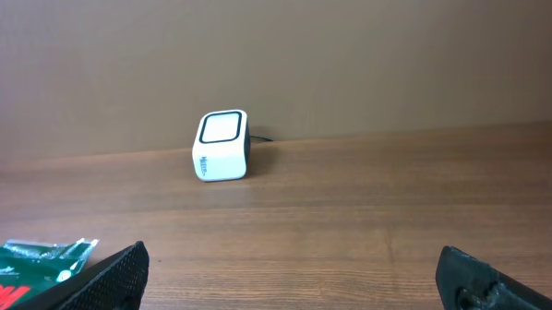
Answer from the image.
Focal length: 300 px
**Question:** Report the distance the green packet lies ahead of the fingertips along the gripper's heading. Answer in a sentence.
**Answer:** The gripper's remaining advance to be level with the green packet is 18.9 centimetres.

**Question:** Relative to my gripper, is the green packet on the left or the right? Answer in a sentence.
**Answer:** Compared with the jaws, the green packet is off to the left.

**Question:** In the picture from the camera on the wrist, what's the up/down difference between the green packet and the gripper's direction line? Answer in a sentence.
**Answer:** Viewed through the wrist-mounted camera, the green packet is displaced vertically from the gripper's boresight by 19.8 centimetres down.

